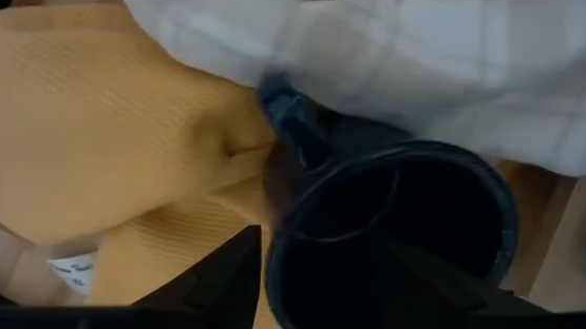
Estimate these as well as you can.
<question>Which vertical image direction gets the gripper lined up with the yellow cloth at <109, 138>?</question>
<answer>Up</answer>
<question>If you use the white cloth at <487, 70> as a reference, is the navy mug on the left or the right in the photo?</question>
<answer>Left</answer>
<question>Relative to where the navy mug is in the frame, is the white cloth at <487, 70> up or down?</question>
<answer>Up</answer>
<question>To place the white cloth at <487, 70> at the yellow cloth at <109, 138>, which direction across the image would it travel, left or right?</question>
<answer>Left</answer>
